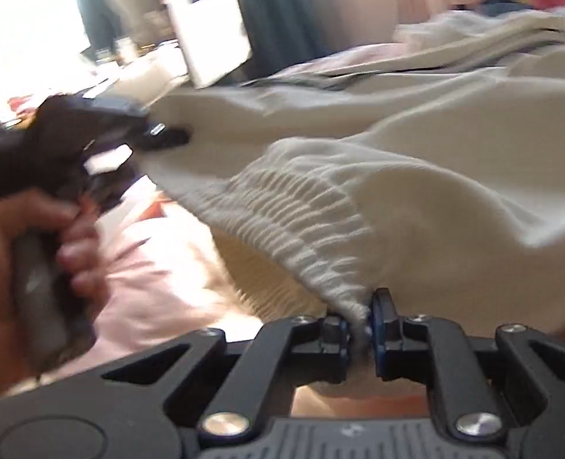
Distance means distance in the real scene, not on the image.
how far away is the point at column 388, row 359 from the point at column 261, row 55 -> 78.3 in
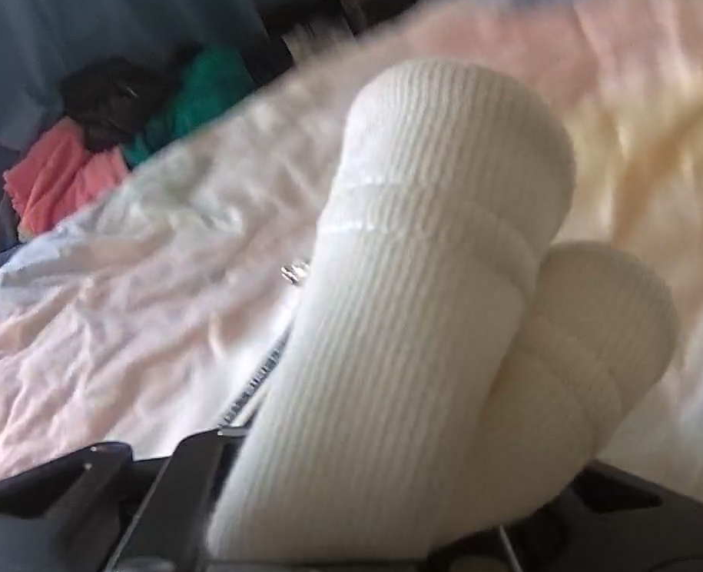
how far away is the point at column 517, row 414 from the point at column 354, row 334 -> 0.9 in
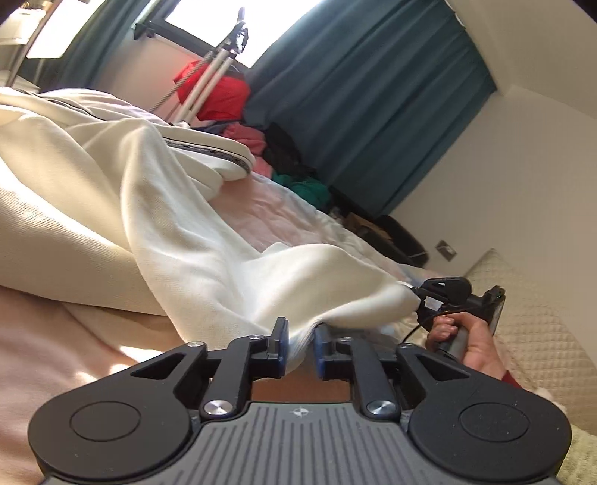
how far away is the point at column 505, row 91 from the point at column 460, row 118 -> 24.8 in
